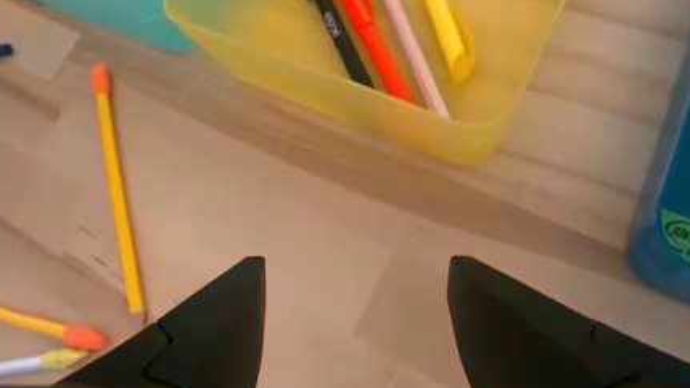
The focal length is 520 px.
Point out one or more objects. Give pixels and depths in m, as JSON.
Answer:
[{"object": "orange-yellow pencil", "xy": [116, 185], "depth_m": 0.307}, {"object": "orange-red stick", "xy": [361, 7], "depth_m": 0.302}, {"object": "pale pink stick", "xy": [406, 28], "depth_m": 0.295}, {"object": "black pen", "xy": [316, 0], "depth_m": 0.315}]

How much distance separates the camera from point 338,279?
0.879ft

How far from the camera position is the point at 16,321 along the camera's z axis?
0.960ft

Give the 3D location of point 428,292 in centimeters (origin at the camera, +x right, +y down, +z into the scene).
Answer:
(4.0, 4.8, 25.8)

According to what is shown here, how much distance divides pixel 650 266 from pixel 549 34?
0.449 ft

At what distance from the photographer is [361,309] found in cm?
26.1

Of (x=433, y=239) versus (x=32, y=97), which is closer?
(x=433, y=239)

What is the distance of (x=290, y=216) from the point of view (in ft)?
0.932

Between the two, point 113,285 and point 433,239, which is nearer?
point 433,239

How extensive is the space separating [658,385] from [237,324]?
53 mm

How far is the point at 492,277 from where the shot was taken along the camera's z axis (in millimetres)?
96

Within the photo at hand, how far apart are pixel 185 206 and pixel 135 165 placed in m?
0.047

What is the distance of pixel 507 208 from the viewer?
26.3 centimetres

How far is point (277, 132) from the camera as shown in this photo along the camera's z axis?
0.302 metres

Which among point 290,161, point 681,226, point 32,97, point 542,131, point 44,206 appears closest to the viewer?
point 681,226

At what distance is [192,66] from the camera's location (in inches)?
12.98

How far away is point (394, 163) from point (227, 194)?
96 millimetres

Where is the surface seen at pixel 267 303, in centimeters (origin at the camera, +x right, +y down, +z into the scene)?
(-4.1, 5.7, 27.1)
